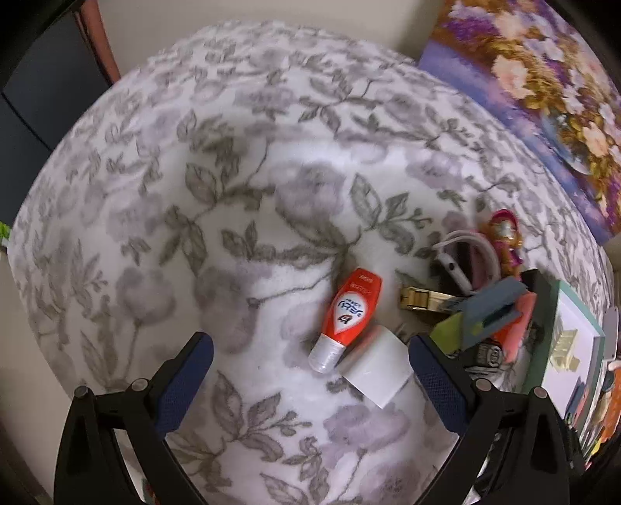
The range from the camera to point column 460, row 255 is 7 in.
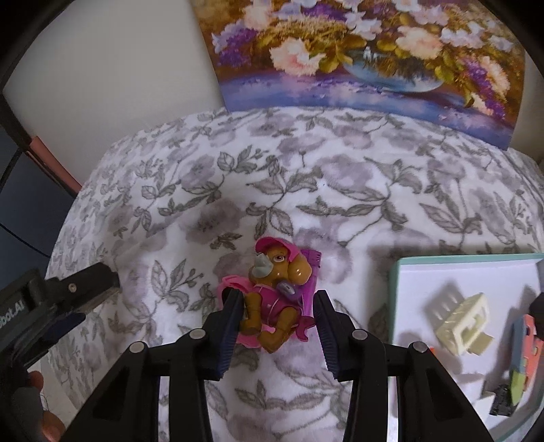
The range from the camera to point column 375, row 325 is 6 in.
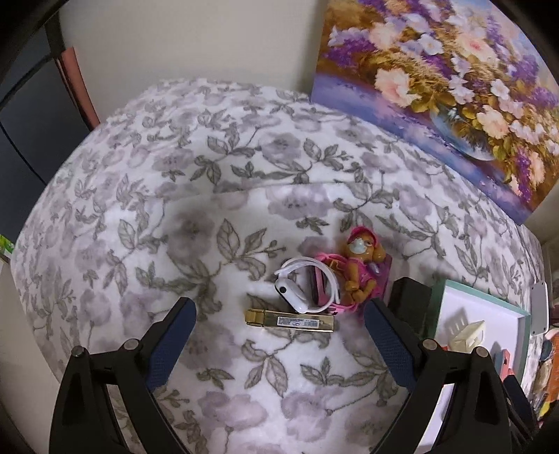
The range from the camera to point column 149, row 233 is 9 in.
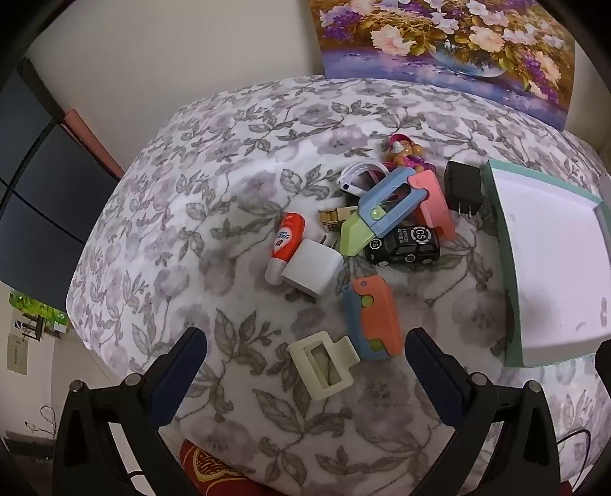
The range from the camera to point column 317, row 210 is 10 in.
